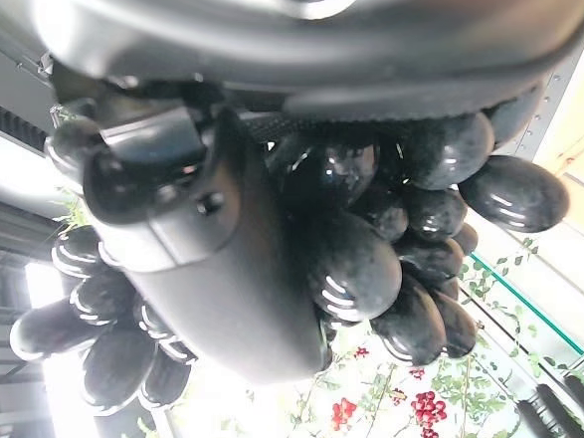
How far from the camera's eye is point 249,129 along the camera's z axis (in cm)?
6.5

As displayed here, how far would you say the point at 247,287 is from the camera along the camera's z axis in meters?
0.063

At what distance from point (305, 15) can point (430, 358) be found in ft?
0.311

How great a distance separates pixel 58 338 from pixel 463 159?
0.133 metres

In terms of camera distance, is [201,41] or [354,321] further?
[354,321]

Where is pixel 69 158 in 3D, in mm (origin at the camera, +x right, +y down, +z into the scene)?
(-53, -14, 74)

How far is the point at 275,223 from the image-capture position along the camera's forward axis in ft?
0.224

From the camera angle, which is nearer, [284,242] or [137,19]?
[137,19]

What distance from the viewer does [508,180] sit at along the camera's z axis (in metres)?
0.088

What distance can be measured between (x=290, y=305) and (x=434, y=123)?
0.059 m

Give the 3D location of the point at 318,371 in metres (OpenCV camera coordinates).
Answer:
(0.009, 0.049, 0.094)

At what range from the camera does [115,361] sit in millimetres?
95

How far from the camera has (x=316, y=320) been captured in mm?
85

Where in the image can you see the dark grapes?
(419,255)

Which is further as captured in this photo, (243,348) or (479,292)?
(479,292)

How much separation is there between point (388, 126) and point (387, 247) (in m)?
0.033

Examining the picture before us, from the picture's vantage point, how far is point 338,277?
7.1cm

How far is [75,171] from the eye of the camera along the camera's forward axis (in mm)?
72
